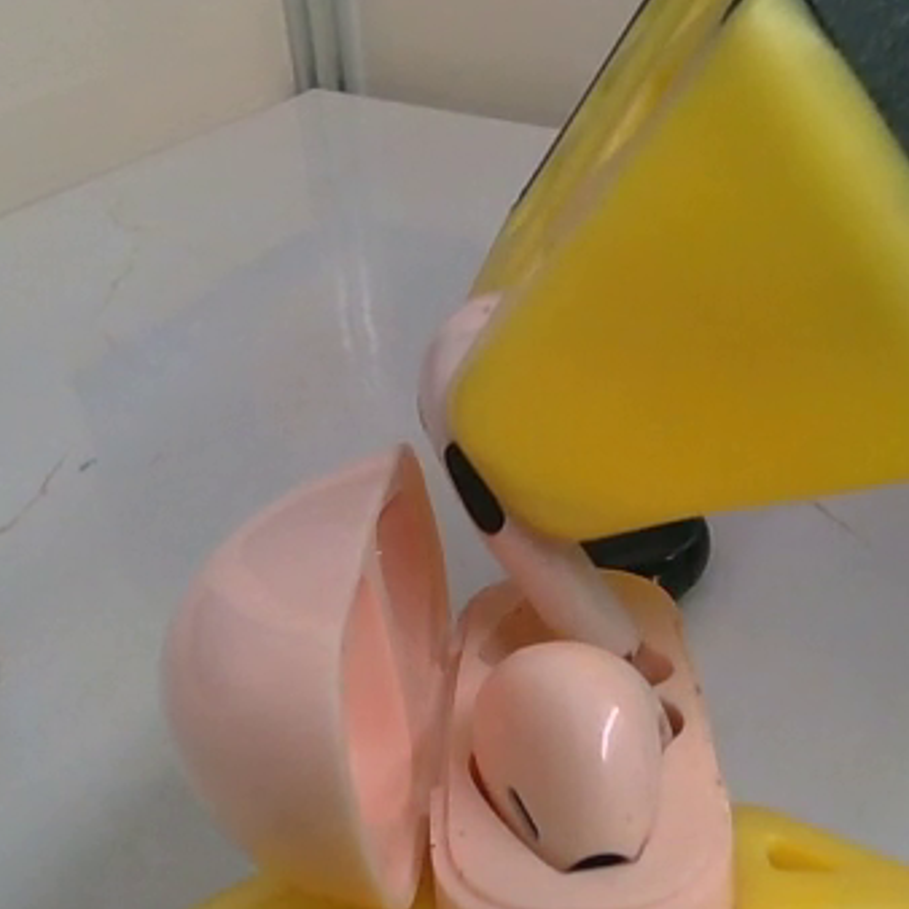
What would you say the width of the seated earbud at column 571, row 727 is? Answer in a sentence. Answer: The span of the seated earbud at column 571, row 727 from edge to edge is 13 millimeters.
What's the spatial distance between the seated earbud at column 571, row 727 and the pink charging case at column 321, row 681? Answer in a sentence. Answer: The direct distance between the seated earbud at column 571, row 727 and the pink charging case at column 321, row 681 works out to 16 millimeters.
